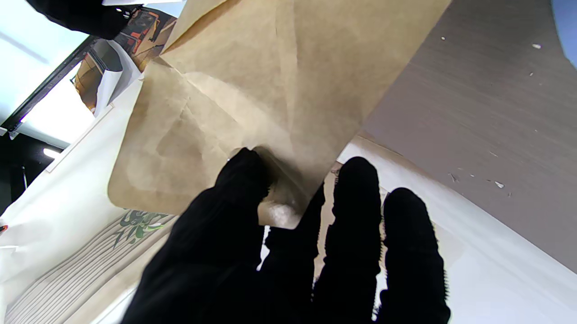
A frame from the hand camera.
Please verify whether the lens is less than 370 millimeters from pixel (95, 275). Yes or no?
no
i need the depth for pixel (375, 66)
100 millimeters
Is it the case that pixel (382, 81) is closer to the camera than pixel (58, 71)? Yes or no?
yes
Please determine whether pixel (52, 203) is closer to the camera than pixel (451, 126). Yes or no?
no
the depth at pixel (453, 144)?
317 millimeters
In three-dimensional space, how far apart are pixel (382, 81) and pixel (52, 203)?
1223 millimeters
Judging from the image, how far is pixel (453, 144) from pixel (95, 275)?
824 millimeters
